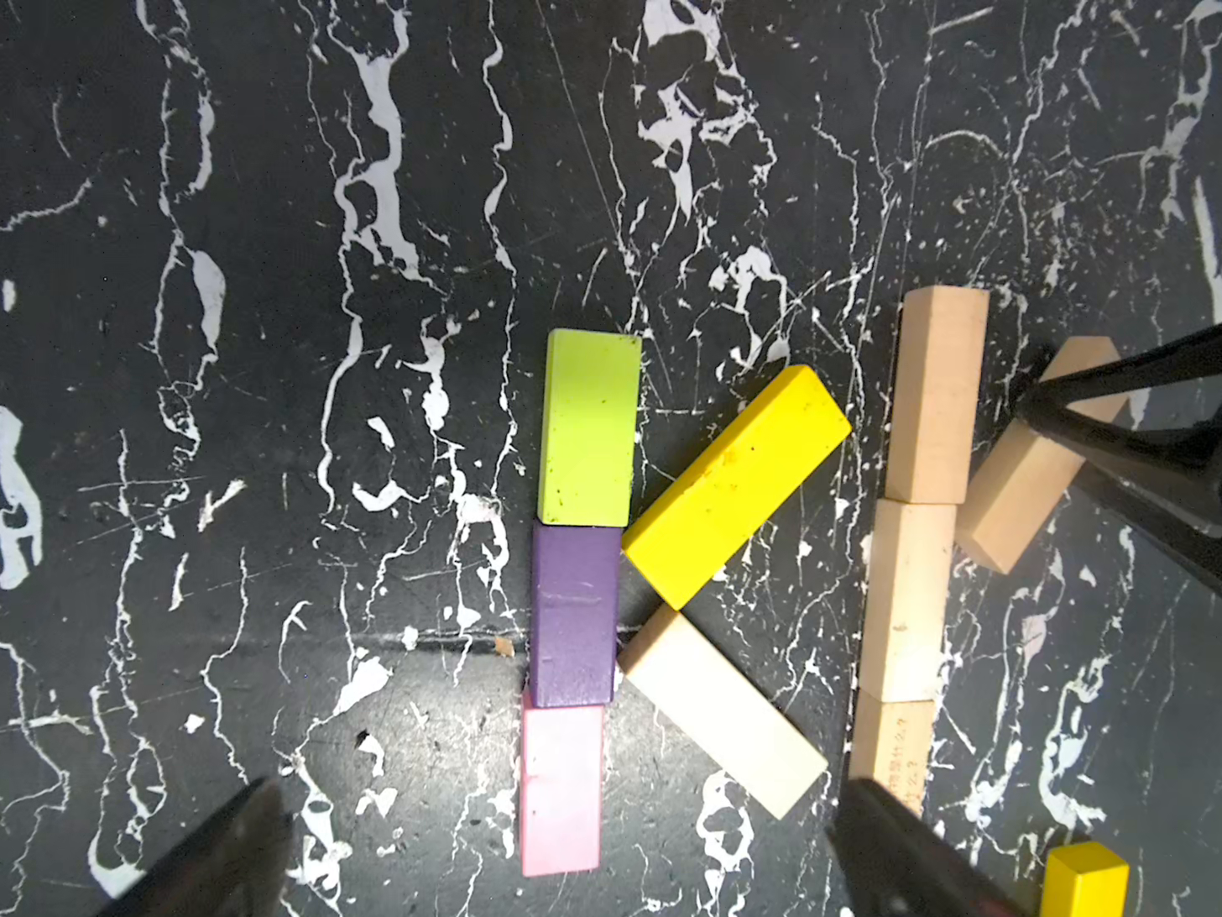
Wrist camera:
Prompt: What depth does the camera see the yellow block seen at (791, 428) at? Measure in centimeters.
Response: about 20.1 centimeters

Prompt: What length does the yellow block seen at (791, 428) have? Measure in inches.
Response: about 3.5 inches

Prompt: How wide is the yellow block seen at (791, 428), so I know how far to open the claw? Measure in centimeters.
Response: about 3.3 centimeters

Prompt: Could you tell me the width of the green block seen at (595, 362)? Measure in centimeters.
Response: about 3.1 centimeters

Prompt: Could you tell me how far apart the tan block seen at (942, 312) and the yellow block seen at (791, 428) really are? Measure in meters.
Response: about 0.071 meters

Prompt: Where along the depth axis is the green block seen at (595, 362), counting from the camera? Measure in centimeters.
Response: about 18.5 centimeters

